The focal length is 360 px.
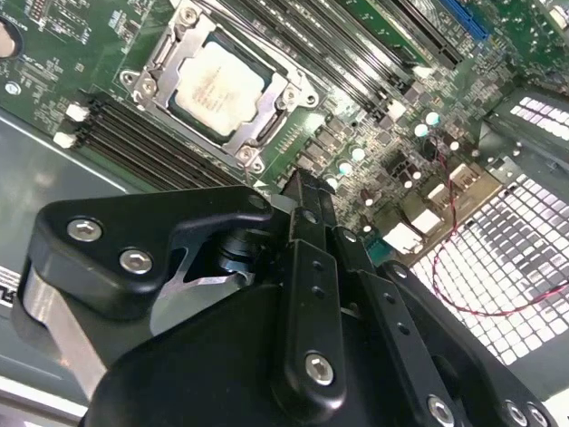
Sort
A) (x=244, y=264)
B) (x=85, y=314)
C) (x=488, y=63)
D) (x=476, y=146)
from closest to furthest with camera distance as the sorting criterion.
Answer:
1. (x=85, y=314)
2. (x=244, y=264)
3. (x=488, y=63)
4. (x=476, y=146)

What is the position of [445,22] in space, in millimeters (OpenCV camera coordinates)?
(90, -107, 199)

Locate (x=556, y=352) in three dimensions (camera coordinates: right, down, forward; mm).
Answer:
(112, 57, 148)

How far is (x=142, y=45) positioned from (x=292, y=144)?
0.342ft

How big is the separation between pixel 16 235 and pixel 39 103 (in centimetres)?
9.4

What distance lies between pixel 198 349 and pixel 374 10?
0.170 metres

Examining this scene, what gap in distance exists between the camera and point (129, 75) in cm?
21.0

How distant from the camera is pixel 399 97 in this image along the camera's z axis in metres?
0.207

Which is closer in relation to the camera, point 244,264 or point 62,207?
point 62,207

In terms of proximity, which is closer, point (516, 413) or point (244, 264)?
point (516, 413)

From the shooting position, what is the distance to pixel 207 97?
8.21 inches

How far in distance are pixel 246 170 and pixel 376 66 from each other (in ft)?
0.337

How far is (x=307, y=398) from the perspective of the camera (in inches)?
2.25

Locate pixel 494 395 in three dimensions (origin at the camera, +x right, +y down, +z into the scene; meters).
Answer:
(0.046, 0.040, 0.079)

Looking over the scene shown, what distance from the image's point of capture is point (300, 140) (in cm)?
23.2

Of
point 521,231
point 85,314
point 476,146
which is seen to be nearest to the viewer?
point 85,314

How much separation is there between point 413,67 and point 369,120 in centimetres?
4.1

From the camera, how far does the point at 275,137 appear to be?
0.755 feet

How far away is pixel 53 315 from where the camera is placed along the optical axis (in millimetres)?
69

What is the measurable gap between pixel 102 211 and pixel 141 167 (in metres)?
0.174

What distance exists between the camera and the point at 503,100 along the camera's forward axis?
221 millimetres

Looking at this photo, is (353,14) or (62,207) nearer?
(62,207)

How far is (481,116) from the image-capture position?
0.227m
